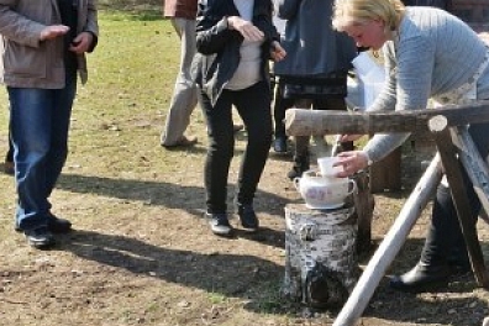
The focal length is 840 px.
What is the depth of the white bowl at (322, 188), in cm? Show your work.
Opposite edges: (296, 184), (354, 193)
True size ~ 27.7 cm
Size in pixels = sqrt((354 - 296)**2 + (193 - 184)**2) = 59 px
Depth = focal length * true size / size in pixels = 840 * 27.7 / 59 = 394.4 cm
